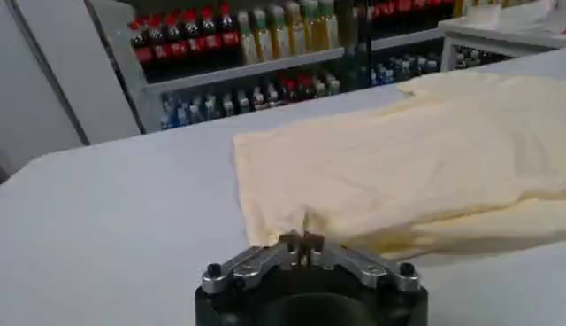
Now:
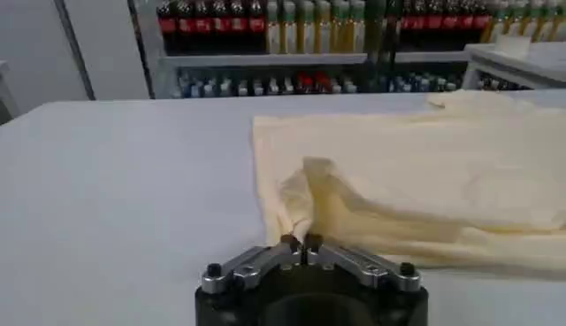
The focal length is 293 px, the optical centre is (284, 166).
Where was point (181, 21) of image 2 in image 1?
[157, 48]
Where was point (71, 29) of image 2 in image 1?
[51, 73]
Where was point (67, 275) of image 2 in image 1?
out of view
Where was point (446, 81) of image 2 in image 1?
[426, 60]
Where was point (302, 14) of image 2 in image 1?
[273, 20]
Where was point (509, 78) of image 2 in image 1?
[485, 48]
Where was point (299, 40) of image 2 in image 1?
[274, 46]
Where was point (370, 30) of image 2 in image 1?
[343, 24]
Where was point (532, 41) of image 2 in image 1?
[503, 7]
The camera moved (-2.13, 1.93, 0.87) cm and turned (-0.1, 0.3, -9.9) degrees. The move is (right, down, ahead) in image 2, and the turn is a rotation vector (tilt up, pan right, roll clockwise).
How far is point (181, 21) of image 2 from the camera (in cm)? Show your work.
In image 1: (157, 48)
Lens distortion: small
Without the rotation = (157, 48) rotated by (0.1, -0.3, 9.9) degrees = (177, 27)
Parallax in y = 27 - 21 = 6 px, too small to triangulate
Depth ≈ 116.3 cm
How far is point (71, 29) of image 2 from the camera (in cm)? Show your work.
In image 1: (51, 73)
Lens distortion: small
Without the rotation = (51, 73) rotated by (0.1, -0.3, 9.9) degrees = (68, 33)
Parallax in y = 33 - 29 = 4 px, too small to triangulate
Depth ≈ 167.4 cm
